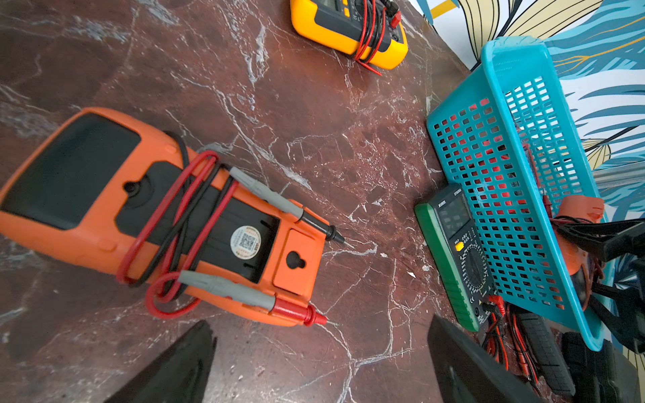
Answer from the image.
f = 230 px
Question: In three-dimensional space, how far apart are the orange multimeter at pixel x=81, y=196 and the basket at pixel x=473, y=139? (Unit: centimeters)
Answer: Straight line: 36.4 centimeters.

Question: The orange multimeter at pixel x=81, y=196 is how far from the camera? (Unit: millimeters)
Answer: It's roughly 108 millimeters from the lens.

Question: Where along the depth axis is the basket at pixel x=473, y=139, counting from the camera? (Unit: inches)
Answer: About 11.3 inches.

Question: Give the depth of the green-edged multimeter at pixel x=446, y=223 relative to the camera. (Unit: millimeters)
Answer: It's roughly 286 millimeters from the lens.

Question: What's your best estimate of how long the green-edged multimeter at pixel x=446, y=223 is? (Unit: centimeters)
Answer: I'd guess 16.7 centimeters.

